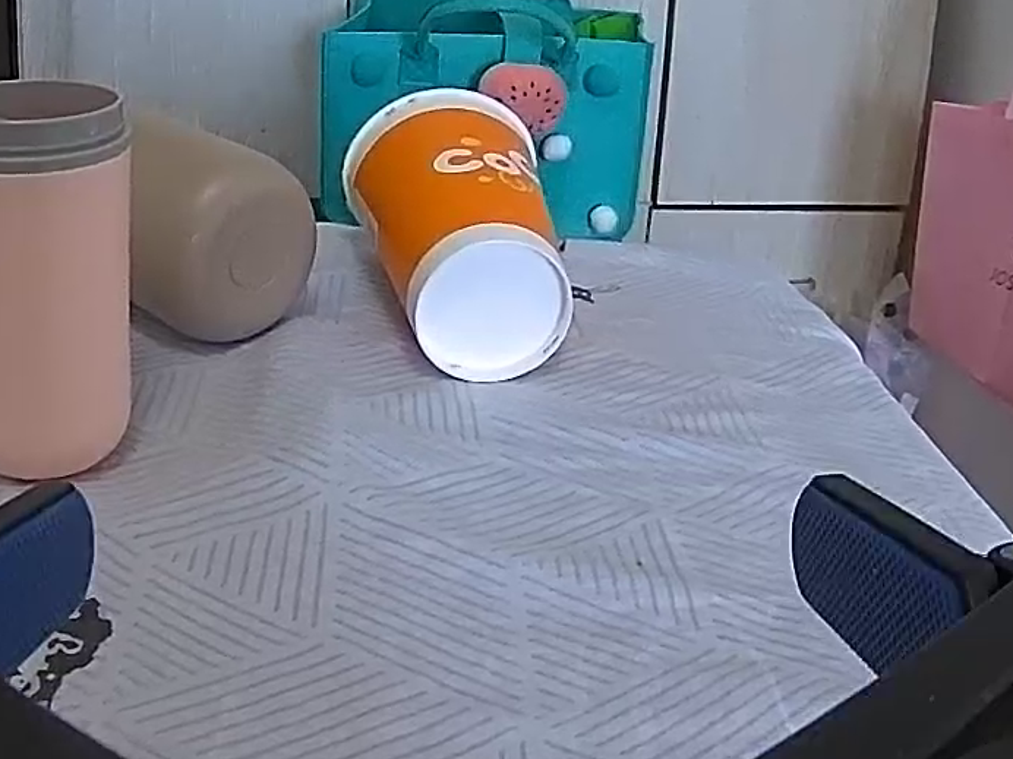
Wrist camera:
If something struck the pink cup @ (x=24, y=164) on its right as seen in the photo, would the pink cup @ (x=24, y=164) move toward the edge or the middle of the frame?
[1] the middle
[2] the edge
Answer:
[2] the edge
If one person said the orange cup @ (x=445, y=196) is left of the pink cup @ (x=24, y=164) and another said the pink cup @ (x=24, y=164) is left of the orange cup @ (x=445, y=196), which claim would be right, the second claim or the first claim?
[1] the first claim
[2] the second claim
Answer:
[2] the second claim
